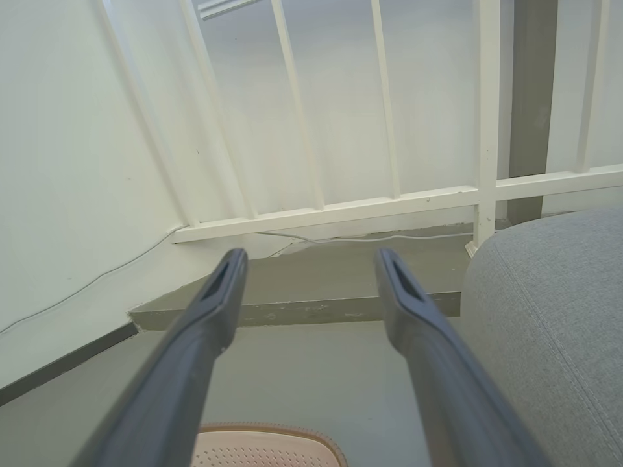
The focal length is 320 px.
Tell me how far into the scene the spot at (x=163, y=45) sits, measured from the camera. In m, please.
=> 0.791
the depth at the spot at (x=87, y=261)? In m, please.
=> 0.812
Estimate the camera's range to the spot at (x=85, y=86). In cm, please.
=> 72.0
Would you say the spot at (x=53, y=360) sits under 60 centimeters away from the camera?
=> no
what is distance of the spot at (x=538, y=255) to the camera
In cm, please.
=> 35.8
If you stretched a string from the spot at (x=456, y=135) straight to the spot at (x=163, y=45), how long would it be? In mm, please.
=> 827
